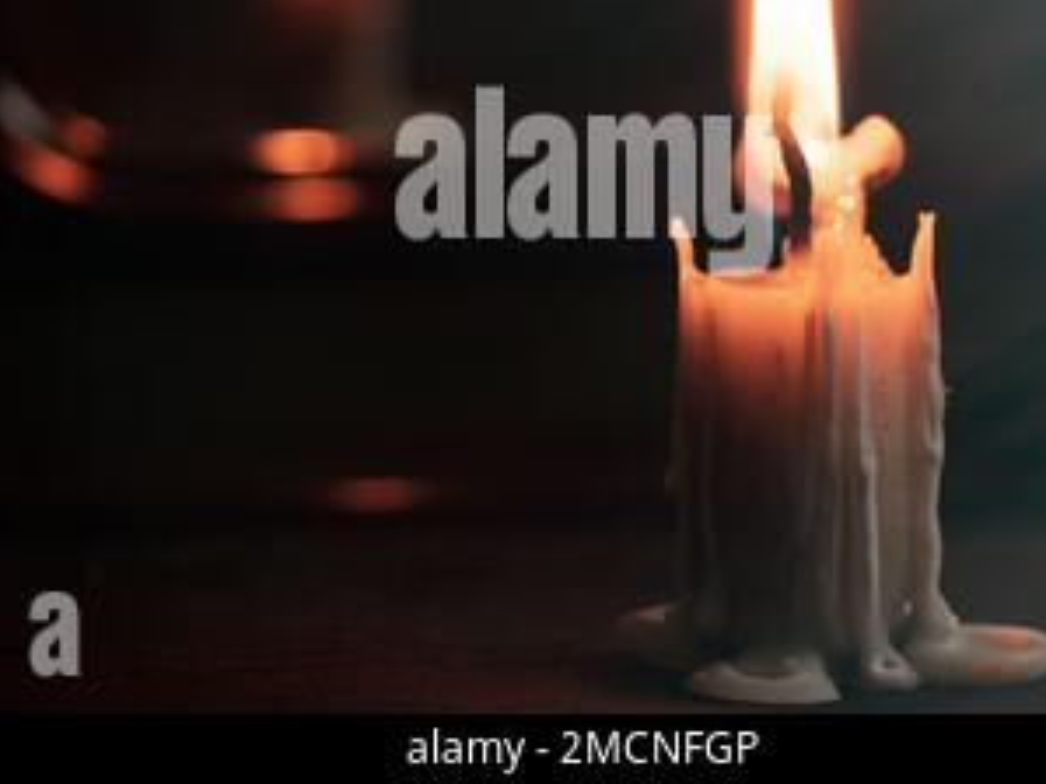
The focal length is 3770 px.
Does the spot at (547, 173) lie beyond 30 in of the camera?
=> Nope.
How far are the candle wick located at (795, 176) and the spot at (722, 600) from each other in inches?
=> 1.5
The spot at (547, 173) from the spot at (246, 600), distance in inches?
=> 2.7
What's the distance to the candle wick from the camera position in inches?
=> 13.0
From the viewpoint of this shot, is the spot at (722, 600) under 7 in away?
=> Nope.
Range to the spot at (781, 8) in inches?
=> 13.2
